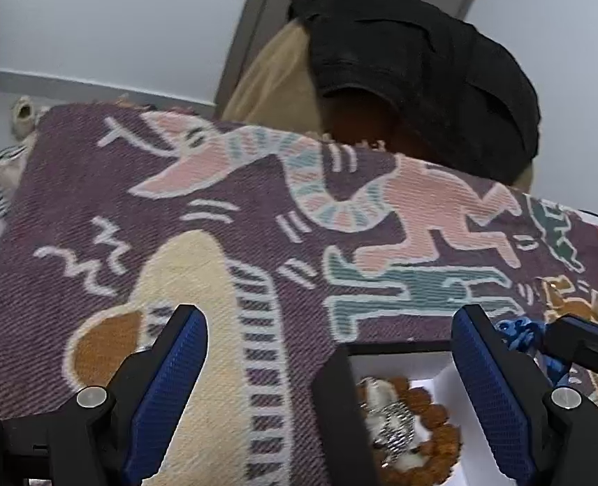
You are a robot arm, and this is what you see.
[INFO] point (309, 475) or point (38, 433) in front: point (38, 433)
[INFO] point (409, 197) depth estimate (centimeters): 46
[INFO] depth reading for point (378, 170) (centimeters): 45
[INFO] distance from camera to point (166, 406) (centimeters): 9
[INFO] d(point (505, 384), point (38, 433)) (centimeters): 10
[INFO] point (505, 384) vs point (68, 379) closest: point (505, 384)
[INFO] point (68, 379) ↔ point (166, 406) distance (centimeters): 17
